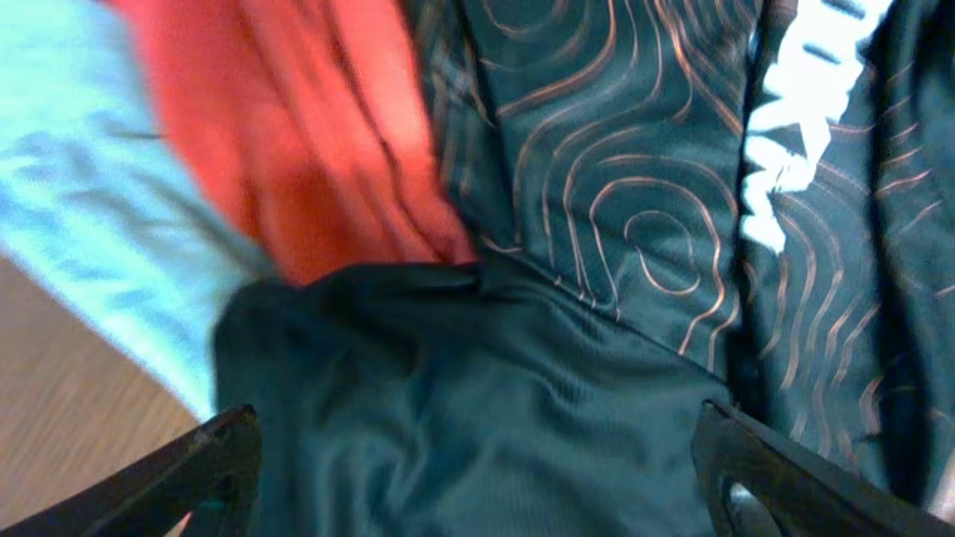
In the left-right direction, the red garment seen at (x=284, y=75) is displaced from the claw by 7 centimeters left.
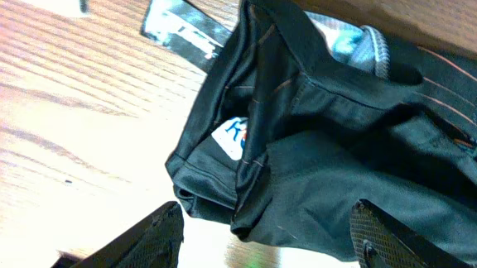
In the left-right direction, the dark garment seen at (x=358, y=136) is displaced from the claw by 5 centimeters right.
